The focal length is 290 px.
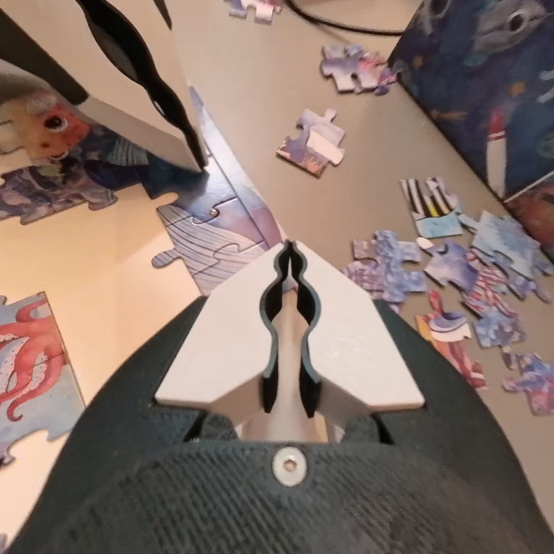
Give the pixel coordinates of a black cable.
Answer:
(335, 25)

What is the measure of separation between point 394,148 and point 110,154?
194 millimetres

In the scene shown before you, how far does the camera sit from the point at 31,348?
0.144 m

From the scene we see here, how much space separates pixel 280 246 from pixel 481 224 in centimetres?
16.5

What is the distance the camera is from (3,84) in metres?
0.182

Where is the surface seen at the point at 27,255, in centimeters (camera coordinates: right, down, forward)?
(-12.9, -1.2, 15.6)

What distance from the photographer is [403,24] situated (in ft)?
0.822

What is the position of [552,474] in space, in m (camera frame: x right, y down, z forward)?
(0.155, 0.110, 0.155)

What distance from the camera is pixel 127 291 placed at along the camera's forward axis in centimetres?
15.7

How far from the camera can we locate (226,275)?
16.5 cm

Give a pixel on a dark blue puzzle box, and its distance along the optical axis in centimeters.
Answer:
(522,57), 16.3 centimeters

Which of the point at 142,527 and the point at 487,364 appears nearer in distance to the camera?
the point at 142,527

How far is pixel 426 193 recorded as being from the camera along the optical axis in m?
0.200

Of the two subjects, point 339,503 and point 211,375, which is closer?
point 339,503

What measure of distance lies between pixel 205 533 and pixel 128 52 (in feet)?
0.610

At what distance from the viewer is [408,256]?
18.3 cm

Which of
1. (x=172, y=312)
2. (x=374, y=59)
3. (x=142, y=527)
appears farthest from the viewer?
(x=374, y=59)

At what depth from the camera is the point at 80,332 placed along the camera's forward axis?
149 mm
